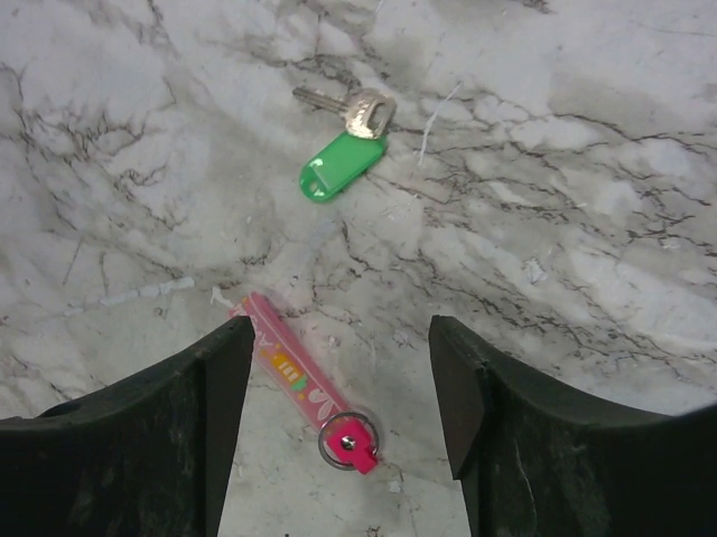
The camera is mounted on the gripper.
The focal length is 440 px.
Q1. Is the strap at (294, 370) within 40 millimetres of the gripper's line of approach?
A1. no

Q2. Is the green tag at (341, 168) still farther away than 200 millimetres along the line the tool tip is pointing?
A2. no

Q3. Quick check: fingertips to the strap at (294, 370), along the approach axis, how far? Reply in plain English.
A3. Along the gripper's pointing direction, the strap at (294, 370) lies ahead of the fingertips by 18 millimetres.

